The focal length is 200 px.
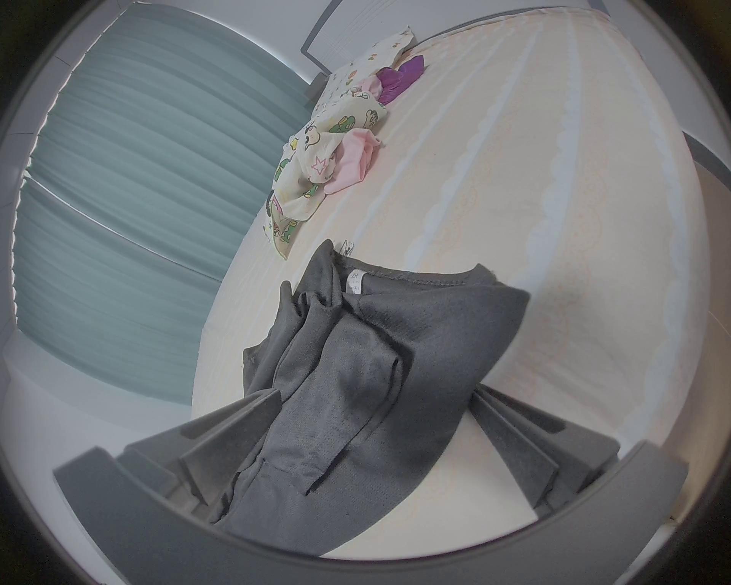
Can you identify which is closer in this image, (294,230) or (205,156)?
(294,230)

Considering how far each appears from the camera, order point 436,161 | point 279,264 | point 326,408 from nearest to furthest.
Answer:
point 326,408 → point 436,161 → point 279,264

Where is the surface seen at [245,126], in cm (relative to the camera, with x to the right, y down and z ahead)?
(-86.1, -119.7, 101.7)

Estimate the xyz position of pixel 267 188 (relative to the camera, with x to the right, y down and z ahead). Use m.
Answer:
(-0.748, -0.800, 1.318)

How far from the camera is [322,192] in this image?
0.297 meters

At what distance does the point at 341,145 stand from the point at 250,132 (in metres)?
1.489

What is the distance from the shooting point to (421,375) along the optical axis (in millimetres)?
89

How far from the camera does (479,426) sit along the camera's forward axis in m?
0.071

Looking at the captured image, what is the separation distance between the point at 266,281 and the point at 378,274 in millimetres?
278

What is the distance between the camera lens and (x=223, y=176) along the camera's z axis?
3.613ft

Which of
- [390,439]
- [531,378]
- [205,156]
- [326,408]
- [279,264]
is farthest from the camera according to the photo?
[205,156]

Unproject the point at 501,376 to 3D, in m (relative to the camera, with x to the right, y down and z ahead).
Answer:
(0.061, 0.037, 0.073)

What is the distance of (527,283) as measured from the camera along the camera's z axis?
3.10 inches

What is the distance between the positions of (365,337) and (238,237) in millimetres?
1657

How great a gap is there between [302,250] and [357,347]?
205mm

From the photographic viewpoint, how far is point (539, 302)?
72 millimetres

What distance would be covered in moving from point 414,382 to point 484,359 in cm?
3.4

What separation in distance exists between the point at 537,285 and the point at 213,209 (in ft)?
5.682

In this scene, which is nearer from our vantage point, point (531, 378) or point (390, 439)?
point (531, 378)

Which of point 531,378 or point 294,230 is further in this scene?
point 294,230

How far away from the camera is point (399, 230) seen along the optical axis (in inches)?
6.12

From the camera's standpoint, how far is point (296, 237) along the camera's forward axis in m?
0.321

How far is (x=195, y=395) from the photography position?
678mm
